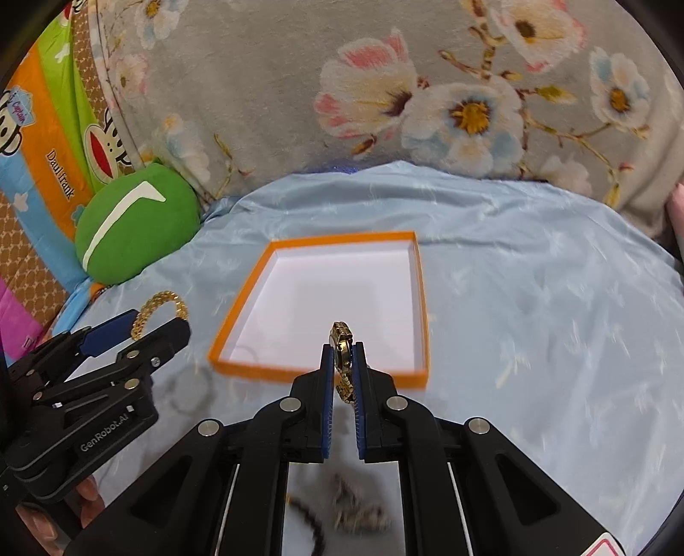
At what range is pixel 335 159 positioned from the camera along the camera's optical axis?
455mm

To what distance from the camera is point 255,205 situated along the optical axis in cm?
49.6

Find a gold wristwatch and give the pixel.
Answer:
(342, 342)

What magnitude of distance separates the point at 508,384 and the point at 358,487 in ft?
0.50

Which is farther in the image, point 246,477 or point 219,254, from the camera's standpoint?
point 219,254

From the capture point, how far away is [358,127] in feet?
1.28

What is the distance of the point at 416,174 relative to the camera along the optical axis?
0.39 metres

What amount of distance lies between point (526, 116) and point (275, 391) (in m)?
0.52

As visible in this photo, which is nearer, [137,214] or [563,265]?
[563,265]

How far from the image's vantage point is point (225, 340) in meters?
0.26

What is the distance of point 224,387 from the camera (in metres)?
0.24

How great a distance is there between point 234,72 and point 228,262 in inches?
13.79

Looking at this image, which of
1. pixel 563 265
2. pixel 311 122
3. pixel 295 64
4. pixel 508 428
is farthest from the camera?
pixel 311 122

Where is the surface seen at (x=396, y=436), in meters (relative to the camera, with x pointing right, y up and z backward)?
(0.014, -0.041, -0.063)

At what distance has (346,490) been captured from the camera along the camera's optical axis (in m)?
0.15

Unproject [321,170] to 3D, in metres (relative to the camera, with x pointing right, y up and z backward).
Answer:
(-0.042, 0.230, -0.480)

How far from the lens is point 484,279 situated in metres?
0.29

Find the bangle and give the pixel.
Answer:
[158,304]

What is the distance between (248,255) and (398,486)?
0.39 meters
